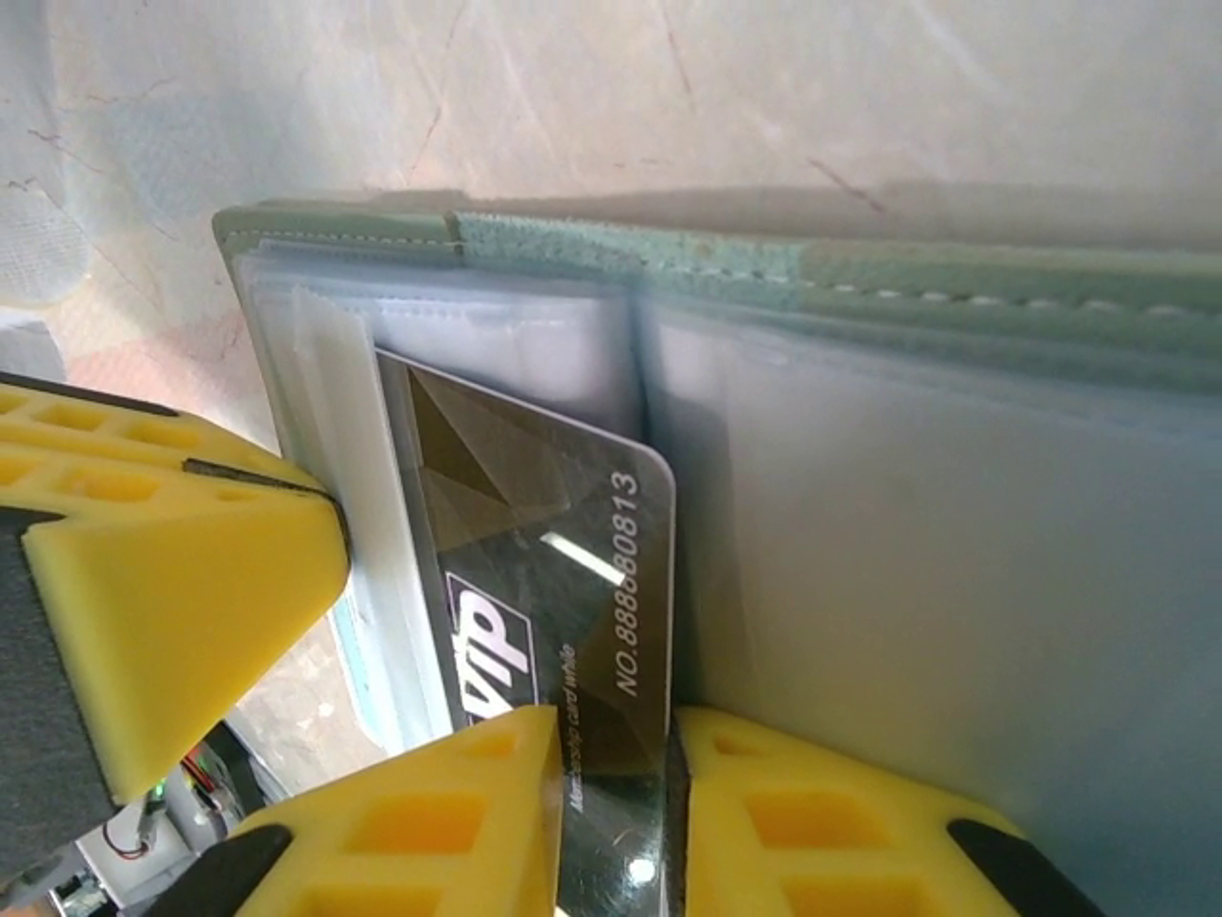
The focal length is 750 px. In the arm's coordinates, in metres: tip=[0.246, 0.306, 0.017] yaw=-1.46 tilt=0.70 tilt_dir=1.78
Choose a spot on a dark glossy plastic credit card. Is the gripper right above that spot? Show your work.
Dark glossy plastic credit card: pixel (545, 554)
Spot straight below the gripper: (614, 744)
Gap right in the picture ≈ -0.006 m
Gap up in the picture ≈ 0.028 m
Picture right, in the arm's axes = (cos(yaw), sin(yaw)) = (cos(-1.46), sin(-1.46)) = (0.111, -0.994)
Picture up, in the arm's axes = (-sin(yaw), cos(yaw)) = (0.994, 0.111)
Move = gap right · picture right + gap up · picture up = -0.006 · (0.111, -0.994) + 0.028 · (0.994, 0.111) = (0.027, 0.009) m
Goal = tip + move = (0.246, 0.306) + (0.027, 0.009) = (0.273, 0.315) m
Distance to move = √(0.027² + 0.009²) = 0.028 m
Lined up (within 0.02 m)? 0.028 ≥ 0.02, so no
